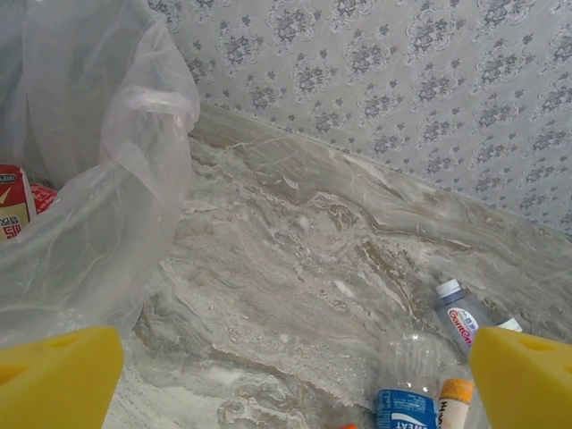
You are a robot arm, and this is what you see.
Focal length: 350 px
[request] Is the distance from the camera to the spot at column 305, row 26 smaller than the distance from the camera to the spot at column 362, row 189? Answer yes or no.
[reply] Yes.
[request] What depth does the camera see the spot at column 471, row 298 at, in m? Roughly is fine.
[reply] 0.51m.
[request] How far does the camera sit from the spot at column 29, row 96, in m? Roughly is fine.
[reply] 0.29m.
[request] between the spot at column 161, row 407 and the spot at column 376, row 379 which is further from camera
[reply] The spot at column 376, row 379.
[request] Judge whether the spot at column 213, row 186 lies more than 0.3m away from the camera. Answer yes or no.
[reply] Yes.
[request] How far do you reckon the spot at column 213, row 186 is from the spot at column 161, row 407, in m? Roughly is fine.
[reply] 0.28m.
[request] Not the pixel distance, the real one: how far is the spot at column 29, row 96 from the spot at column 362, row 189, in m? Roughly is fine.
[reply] 0.46m.
